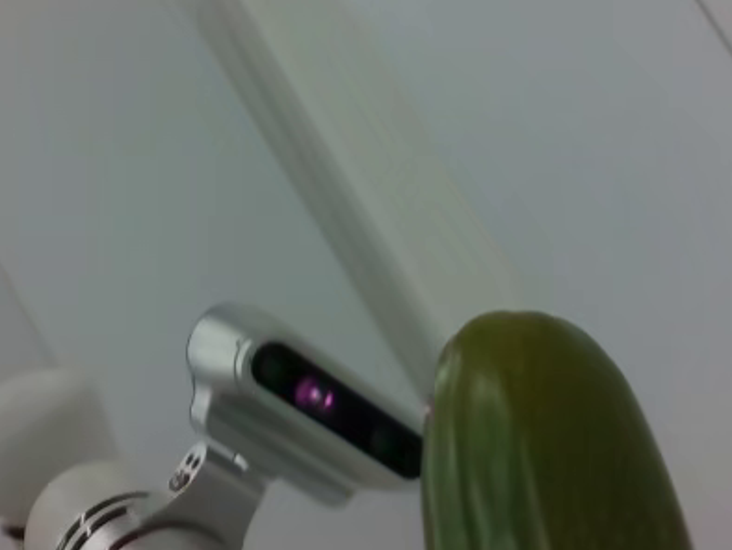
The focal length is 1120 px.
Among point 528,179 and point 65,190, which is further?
point 65,190

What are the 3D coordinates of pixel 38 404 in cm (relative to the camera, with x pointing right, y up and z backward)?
(-13.9, -5.5, -47.6)

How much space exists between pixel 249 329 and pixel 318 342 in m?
0.895

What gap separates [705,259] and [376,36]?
0.355m

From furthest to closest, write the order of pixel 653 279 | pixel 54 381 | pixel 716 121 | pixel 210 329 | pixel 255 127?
1. pixel 255 127
2. pixel 653 279
3. pixel 716 121
4. pixel 54 381
5. pixel 210 329

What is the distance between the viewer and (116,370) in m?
1.308

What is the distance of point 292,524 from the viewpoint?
1.342m

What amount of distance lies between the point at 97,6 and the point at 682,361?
85.1 cm

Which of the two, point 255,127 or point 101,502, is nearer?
point 101,502

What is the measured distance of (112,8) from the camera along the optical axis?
4.281ft

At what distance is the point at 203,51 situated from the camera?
128.2 cm

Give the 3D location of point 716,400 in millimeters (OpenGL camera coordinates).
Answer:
(224, -80, -735)

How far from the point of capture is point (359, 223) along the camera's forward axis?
1202mm

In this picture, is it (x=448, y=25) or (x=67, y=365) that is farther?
(x=67, y=365)

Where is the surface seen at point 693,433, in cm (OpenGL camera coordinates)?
(22.3, -10.8, -78.0)

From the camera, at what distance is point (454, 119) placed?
857 millimetres

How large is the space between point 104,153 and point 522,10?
2.394ft

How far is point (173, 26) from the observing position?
129.4 cm

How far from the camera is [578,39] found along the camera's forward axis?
2.157 feet

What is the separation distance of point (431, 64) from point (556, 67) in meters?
0.165

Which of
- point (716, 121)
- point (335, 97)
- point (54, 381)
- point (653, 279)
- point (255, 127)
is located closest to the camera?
point (54, 381)

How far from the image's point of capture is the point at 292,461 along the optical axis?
399 millimetres

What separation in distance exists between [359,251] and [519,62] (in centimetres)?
53.1
